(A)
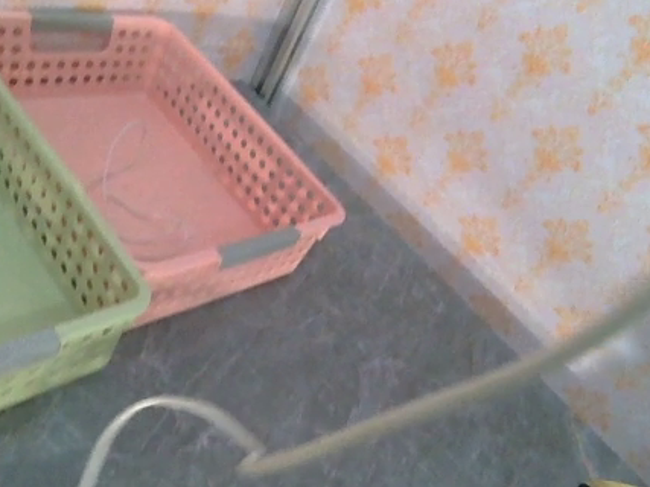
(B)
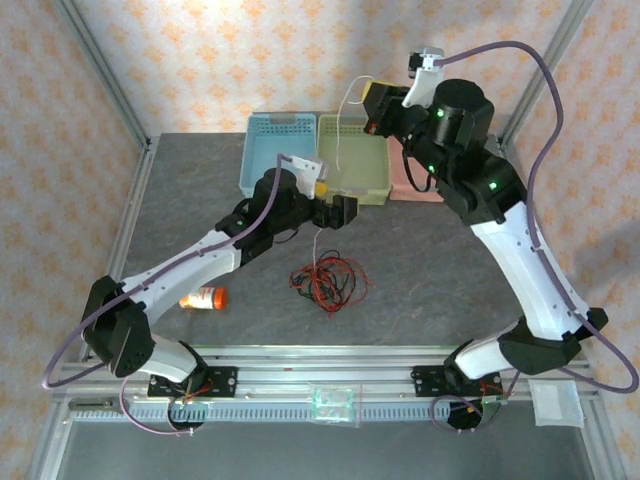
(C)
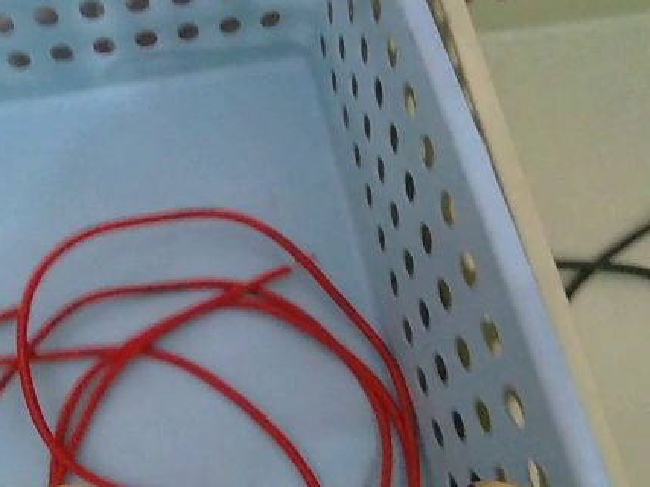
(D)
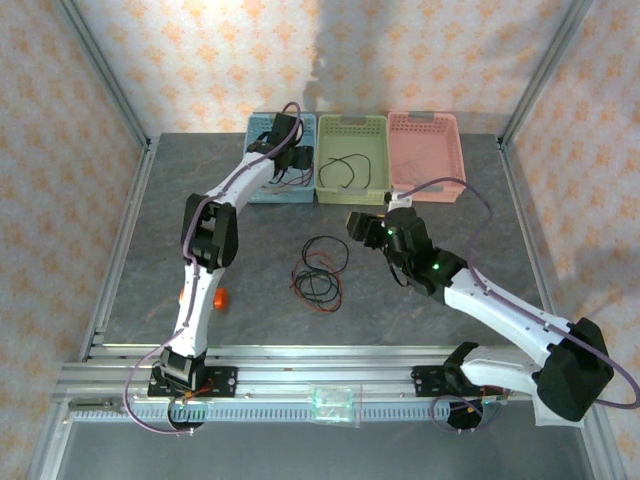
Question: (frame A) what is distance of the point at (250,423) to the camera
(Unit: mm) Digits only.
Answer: 416

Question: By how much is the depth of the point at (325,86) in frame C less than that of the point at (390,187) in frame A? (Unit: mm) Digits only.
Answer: 535

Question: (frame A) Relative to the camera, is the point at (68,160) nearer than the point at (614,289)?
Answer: yes

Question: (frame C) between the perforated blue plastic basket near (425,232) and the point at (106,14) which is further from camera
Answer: point at (106,14)

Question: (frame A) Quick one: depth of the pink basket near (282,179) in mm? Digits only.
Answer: 542

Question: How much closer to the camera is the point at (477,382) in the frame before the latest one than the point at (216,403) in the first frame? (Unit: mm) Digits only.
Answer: 280

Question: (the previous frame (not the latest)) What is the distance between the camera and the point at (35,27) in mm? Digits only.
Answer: 192

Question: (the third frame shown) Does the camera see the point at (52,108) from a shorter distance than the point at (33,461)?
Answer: no

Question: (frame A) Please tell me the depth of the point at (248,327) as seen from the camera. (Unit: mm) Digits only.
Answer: 480

